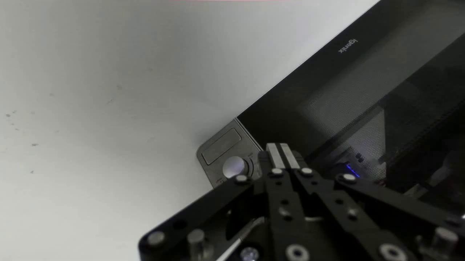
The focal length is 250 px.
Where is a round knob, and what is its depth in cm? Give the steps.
Position in the image: (234, 166)
Edges: (222, 168), (247, 164)
Size in pixels = √((247 − 222)² + (168 − 164)²) = 25 px
Physical size ≈ 3.2 cm
Distance from the camera = focal length × physical size ÷ size in pixels = 250 × 3.2 ÷ 25 = 32.0 cm
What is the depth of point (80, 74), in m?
0.244
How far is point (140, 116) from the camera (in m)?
0.302
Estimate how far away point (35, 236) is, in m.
0.345
